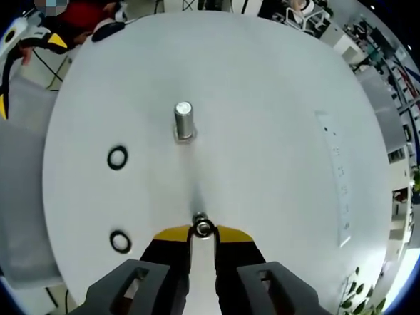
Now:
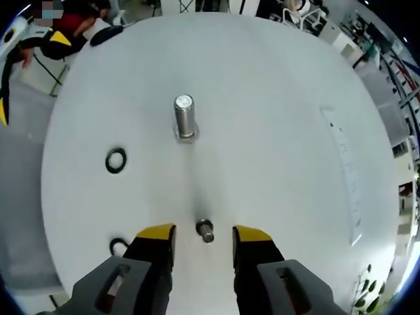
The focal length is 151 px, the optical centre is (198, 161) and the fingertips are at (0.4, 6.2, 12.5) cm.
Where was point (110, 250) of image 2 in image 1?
[110, 242]
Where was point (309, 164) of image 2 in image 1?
[301, 168]
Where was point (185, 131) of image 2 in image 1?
[183, 133]
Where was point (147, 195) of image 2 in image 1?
[147, 192]
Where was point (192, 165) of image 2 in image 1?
[190, 165]
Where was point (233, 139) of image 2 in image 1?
[229, 140]
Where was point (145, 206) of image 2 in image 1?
[144, 202]
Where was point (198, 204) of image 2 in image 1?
[195, 202]
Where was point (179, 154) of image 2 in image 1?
[177, 154]
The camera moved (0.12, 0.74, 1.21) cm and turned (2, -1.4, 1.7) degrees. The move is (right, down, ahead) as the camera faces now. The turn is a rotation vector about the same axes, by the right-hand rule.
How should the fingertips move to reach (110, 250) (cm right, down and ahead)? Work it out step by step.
In image 1: (110, 242)
Lens distortion: too large to triangulate
Depth by eye ≈ 15.2 cm
Right of the camera ≈ -11.9 cm
Down from the camera ≈ 12.0 cm
Offset = (right, down, depth) − fingertips = (-11.9, 12.0, 15.2) − (0.4, 6.2, 12.5) = (-12.3, 5.8, 2.7) cm
Between the fingers? no
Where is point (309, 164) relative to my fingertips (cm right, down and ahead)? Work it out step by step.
In image 1: (301, 168)
Lens distortion: too large to triangulate
Depth by eye ≈ 18.9 cm
Right of the camera ≈ 17.3 cm
Down from the camera ≈ 0.5 cm
Offset = (right, down, depth) − fingertips = (17.3, 0.5, 18.9) − (0.4, 6.2, 12.5) = (16.9, -5.7, 6.4) cm
Between the fingers? no
